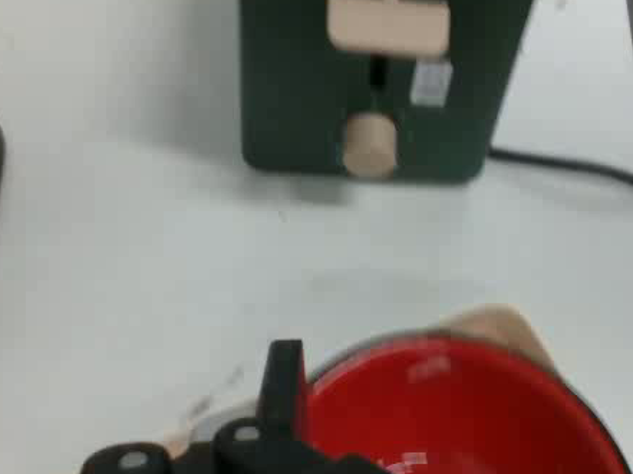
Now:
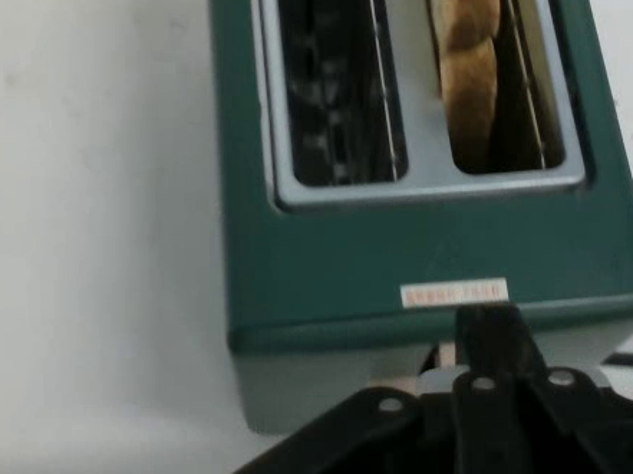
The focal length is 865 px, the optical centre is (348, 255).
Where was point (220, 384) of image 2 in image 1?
[225, 133]
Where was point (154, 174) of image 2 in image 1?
out of view
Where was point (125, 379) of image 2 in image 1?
[153, 119]
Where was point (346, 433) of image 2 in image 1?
out of view
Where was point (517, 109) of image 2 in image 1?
out of view
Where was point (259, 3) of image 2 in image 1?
out of view
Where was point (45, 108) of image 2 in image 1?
out of view
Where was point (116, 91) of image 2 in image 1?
out of view
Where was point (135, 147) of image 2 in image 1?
out of view
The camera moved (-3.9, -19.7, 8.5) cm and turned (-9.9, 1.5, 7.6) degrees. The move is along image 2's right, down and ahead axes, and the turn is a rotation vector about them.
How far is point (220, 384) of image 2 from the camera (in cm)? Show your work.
Match in image 1: (225, 133)
Lens distortion: small
Corrected for the turn = (225, 133) rotated by (9.9, -1.5, -7.6) degrees = (171, -5)
Disparity in y = -5 - 384 = -389 px
Pixels from centre = -5 - 255 = -260 px
Depth = (focal length * move down - pixels from centre * move ahead) / disparity = (865 * (-19.7) - (-260) * 8.5) / (-389) = (-17040.5 - (-2210)) / (-389) = -14830.5 / (-389) = 38.1 cm
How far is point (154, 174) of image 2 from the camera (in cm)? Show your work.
Match in image 1: out of view, so can't triangulate
Depth ≈ 42.0 cm
